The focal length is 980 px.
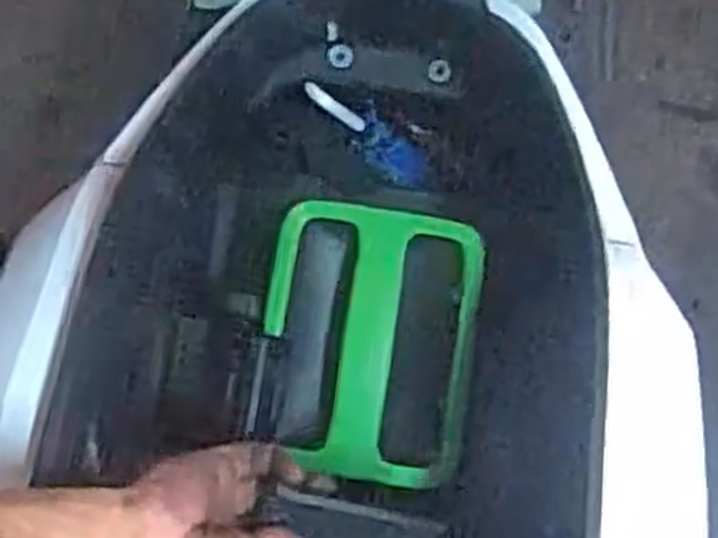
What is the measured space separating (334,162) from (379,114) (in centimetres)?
5.3

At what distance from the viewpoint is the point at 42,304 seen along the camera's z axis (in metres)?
0.62

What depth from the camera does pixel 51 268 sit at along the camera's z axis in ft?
2.04

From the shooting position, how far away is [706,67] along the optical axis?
1.23m

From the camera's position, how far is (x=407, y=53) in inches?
28.72

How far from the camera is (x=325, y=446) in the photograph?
0.66 m

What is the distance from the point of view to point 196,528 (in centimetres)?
49.2

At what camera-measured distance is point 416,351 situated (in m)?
0.67

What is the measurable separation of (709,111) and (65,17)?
0.85 metres

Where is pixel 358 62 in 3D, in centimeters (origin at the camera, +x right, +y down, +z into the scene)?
(-0.1, -16.2, 74.2)

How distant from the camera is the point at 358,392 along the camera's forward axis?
0.67 metres

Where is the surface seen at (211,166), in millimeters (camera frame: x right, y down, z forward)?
(-113, -81, 748)

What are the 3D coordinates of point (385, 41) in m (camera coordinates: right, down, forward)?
(0.020, -0.174, 0.725)

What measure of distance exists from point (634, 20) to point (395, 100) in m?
0.57

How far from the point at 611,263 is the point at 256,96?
298 mm

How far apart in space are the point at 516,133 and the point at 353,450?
0.28 m

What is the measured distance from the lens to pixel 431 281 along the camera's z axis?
2.198 feet
